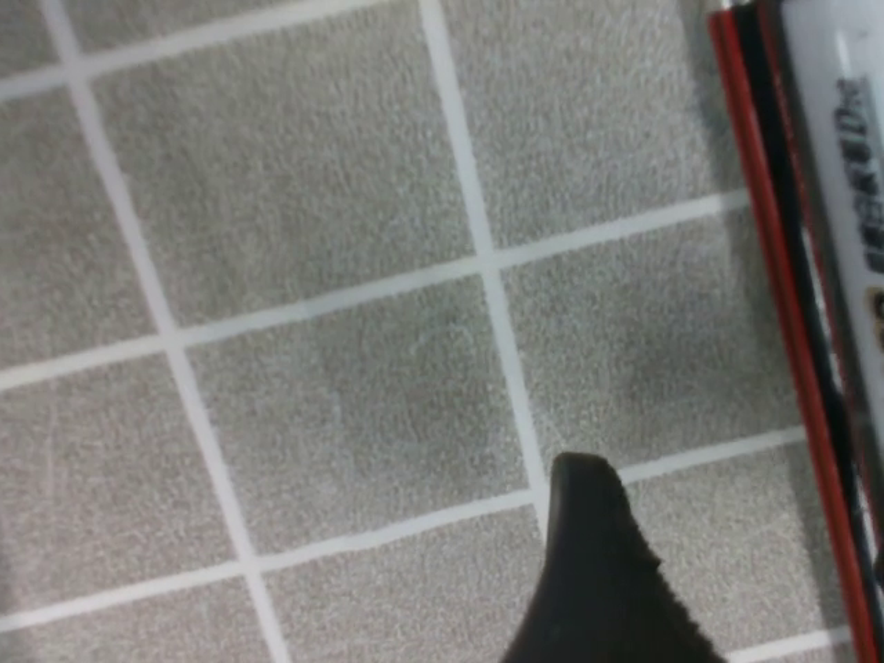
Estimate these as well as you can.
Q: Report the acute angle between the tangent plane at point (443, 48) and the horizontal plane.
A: 0°
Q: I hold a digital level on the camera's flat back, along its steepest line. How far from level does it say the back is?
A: 15°
